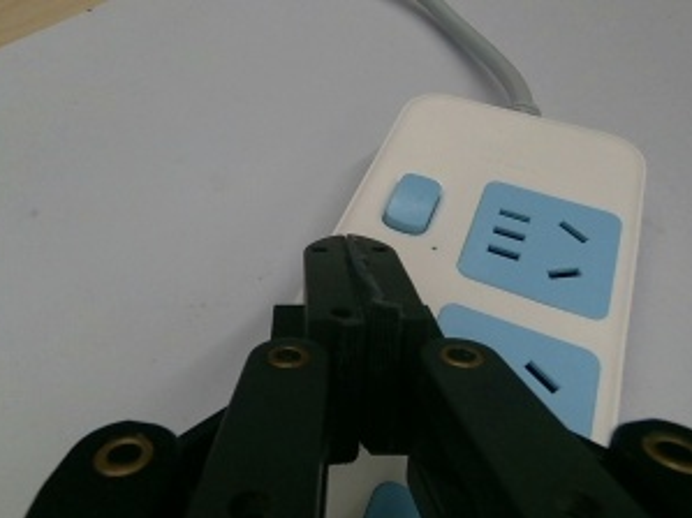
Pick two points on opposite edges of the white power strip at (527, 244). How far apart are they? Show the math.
True size ≈ 7.4 cm
Edges: (375, 157), (630, 303)
Size in the image = √((630 − 375)² + (303 − 157)²) = 294 px
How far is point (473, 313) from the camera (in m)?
0.114
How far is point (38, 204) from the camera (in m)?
0.175
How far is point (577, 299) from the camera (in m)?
0.115
